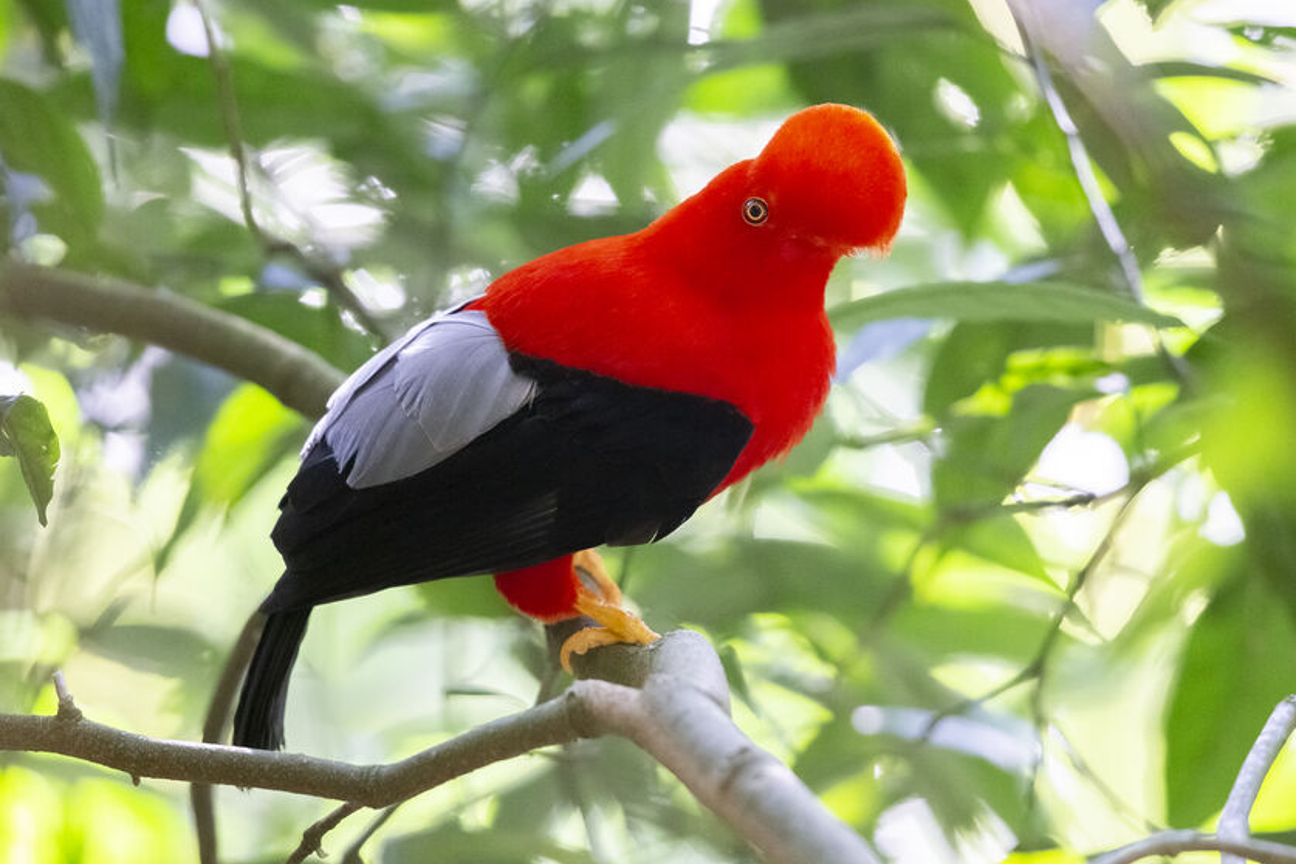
Quick one: depth of the green leaf seen at column 997, row 305? -> about 0.752 metres
Quick one: depth of the red bird seen at column 581, row 400? -> about 0.658 metres
Quick one: depth of the spot at column 438, row 274? -> about 0.921 metres
Quick one: depth of the spot at column 617, row 310? -> about 0.681 metres
Quick one: depth of the spot at column 638, row 198? -> about 0.908 metres
Quick one: depth of the spot at column 682, row 24? -> about 0.919 metres
Estimate how far the green leaf seen at column 997, row 305 lies from the red bird seen at column 581, row 400 in the physical scene. -> about 0.178 metres
